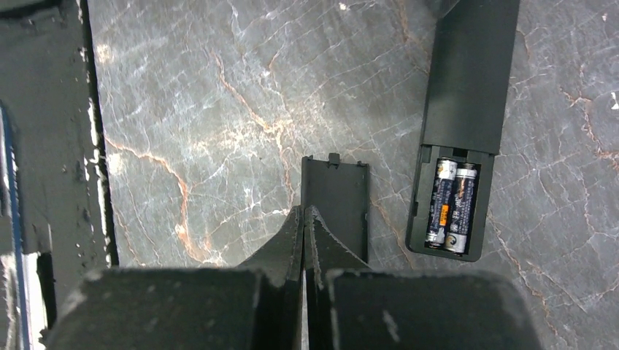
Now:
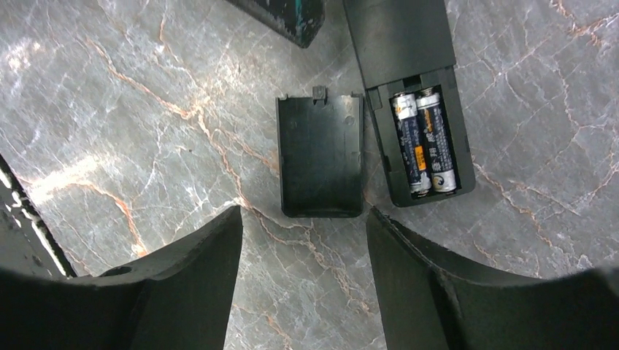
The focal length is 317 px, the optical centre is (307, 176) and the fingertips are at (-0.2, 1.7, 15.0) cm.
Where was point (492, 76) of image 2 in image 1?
[527, 170]
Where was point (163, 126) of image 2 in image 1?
[245, 132]
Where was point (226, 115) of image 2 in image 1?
[301, 138]
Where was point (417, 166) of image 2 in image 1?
[438, 220]
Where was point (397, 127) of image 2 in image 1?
[434, 183]
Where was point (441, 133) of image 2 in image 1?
[468, 202]
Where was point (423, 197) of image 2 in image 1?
[433, 249]
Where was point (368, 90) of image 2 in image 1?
[422, 146]
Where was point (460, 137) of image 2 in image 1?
[482, 211]
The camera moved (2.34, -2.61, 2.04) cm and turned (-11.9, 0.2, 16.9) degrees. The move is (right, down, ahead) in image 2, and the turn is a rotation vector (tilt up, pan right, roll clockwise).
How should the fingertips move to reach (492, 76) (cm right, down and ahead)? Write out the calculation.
Same point in image 1: (527, 170)
Lens distortion: small
With the camera's turn undone = (527, 170) rotated by (11.9, -0.2, -16.9) degrees = (514, 36)
Shift in y = 36 - 76 = -40 px
Pixels from centre = 36 - 176 = -140 px
Depth = (focal length * move down - pixels from centre * move ahead) / shift = (317 * (-2.61) - (-140) * 2.04) / (-40) = (-827.37 - (-285.6)) / (-40) = -541.77 / (-40) = 13.5 cm
Right of the camera = (x - centre x) * depth / focal length = (492 - 307) * 13.5 / 317 = 7.9 cm
Down from the camera = (y - centre y) * depth / focal length = (76 - 176) * 13.5 / 317 = -4.3 cm
Offset = (right, down, depth) - fingertips = (7.9, -4.3, 13.5) - (-0.2, 1.7, 15.0) = (8.1, -6.0, -1.5) cm
Is that point where the fingertips would close? no
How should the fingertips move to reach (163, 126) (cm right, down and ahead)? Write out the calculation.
Same point in image 1: (245, 132)
Lens distortion: small
With the camera's turn undone = (245, 132) rotated by (11.9, -0.2, -16.9) degrees = (220, 84)
Shift in x = 220 - 163 = 57 px
Pixels from centre = 220 - 307 = -87 px
Depth = (focal length * move right - pixels from centre * move ahead) / shift = (317 * 2.34 - (-87) * 2.04) / 57 = (741.78 - (-177.48)) / 57 = 919.26 / 57 = 16.1 cm
Right of the camera = (x - centre x) * depth / focal length = (163 - 307) * 16.1 / 317 = -7.3 cm
Down from the camera = (y - centre y) * depth / focal length = (126 - 176) * 16.1 / 317 = -2.5 cm
Offset = (right, down, depth) - fingertips = (-7.3, -2.5, 16.1) - (-0.2, 1.7, 15.0) = (-7.1, -4.2, 1.1) cm
Is that point where the fingertips would close? no
